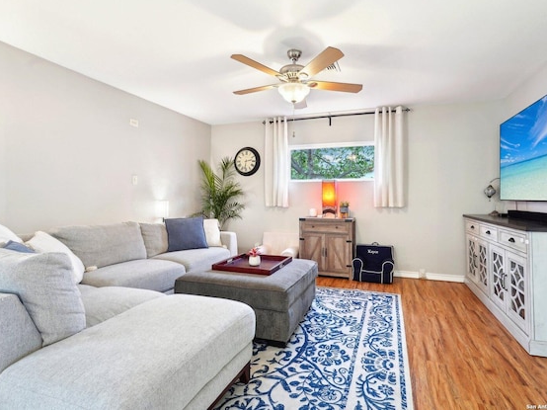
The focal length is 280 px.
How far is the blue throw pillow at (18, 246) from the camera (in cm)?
195.2
